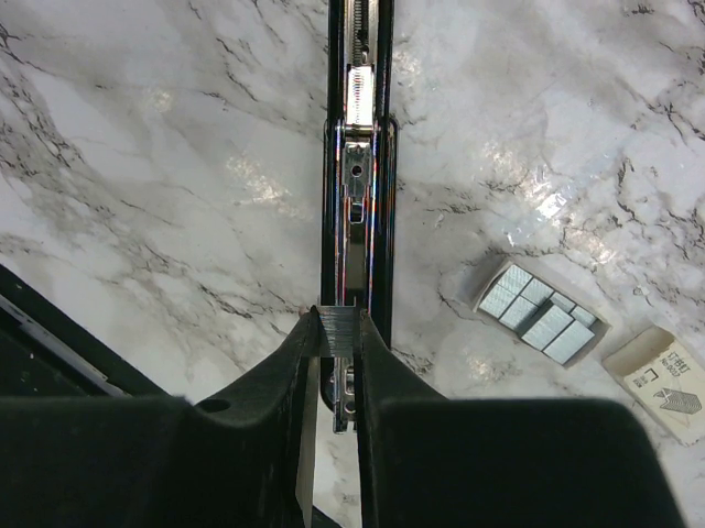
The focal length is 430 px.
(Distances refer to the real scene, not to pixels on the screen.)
dist the point at (452, 196) to the point at (421, 261)? Close to 3.4 cm.
Can you tell how far the point at (421, 261) is from the camera? Maybe 20.7 cm.
What is the depth value of the point at (121, 91)? I'd say 19.3 cm.
Compute the depth of the point at (107, 50) in camera coordinates. Approximately 18.8 cm.
camera to the point at (452, 196) distance pls 19.7 cm.
Depth estimate for the point at (560, 92), please. About 18.0 cm.
Is the point at (665, 311) more in the foreground than the point at (584, 77)? nope
